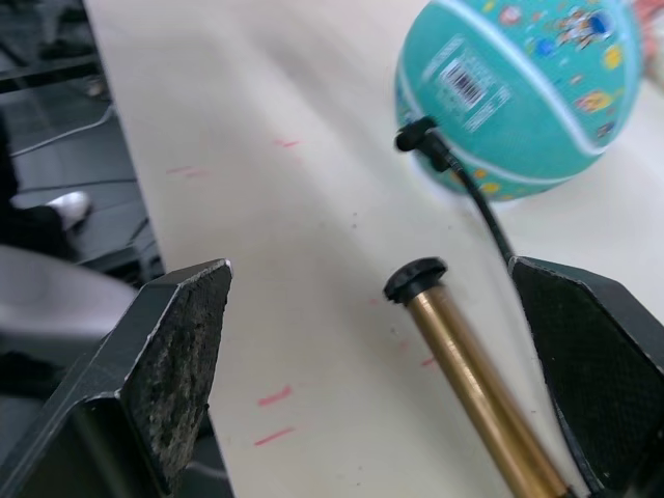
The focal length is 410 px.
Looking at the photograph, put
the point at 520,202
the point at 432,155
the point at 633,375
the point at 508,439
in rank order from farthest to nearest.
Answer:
the point at 520,202 → the point at 432,155 → the point at 508,439 → the point at 633,375

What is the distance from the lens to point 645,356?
6.0 cm

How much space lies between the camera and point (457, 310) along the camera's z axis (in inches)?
10.00

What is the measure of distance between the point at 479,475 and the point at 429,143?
20.2 cm

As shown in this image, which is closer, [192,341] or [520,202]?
[192,341]

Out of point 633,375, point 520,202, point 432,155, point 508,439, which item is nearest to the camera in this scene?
point 633,375

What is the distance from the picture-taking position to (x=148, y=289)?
0.07 m

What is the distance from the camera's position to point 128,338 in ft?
0.20

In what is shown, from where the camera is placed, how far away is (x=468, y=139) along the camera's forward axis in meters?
0.27

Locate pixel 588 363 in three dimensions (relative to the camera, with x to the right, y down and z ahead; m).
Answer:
(0.047, 0.021, 0.072)

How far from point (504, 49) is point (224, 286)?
0.741 feet

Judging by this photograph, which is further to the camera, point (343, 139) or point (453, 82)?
point (343, 139)

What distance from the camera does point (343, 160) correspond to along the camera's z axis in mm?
356

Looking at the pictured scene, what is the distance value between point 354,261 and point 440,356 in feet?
0.29

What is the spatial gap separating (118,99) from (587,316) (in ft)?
1.40

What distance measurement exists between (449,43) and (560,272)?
0.22m

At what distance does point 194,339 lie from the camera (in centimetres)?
7.6

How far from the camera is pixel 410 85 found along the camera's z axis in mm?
283

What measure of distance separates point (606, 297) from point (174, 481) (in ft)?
0.27

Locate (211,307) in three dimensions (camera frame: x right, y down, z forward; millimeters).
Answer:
(-25, 13, 86)

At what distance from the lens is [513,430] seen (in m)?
0.22

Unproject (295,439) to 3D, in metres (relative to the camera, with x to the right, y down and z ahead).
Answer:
(-0.020, 0.108, 0.225)

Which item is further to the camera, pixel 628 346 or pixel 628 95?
pixel 628 95
